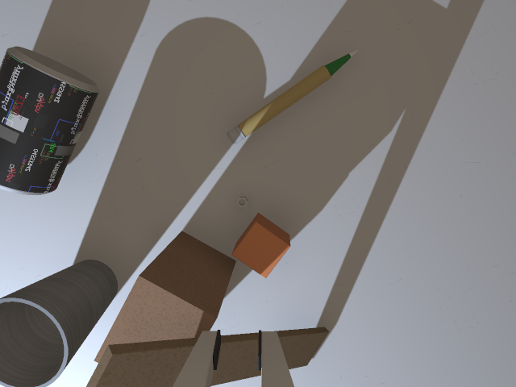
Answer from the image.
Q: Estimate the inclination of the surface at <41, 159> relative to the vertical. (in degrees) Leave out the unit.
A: 36
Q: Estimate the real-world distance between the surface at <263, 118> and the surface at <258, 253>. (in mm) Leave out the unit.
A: 124
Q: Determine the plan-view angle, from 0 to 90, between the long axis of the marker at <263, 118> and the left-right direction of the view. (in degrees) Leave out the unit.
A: 34
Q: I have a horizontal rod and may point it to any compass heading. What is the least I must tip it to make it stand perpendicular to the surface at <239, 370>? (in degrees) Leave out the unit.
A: 44
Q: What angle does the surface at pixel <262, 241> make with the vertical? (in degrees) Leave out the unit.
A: 90
